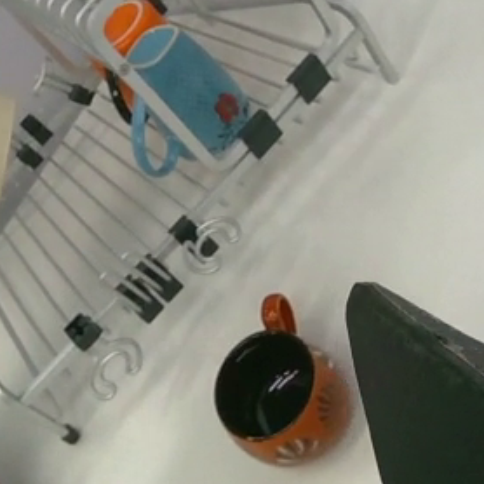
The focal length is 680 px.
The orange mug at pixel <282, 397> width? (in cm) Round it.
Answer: 8 cm
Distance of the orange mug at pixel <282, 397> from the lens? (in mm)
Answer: 457 mm
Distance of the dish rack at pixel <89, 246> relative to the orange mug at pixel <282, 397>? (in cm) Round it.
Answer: 31 cm
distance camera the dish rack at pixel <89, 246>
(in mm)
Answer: 714 mm
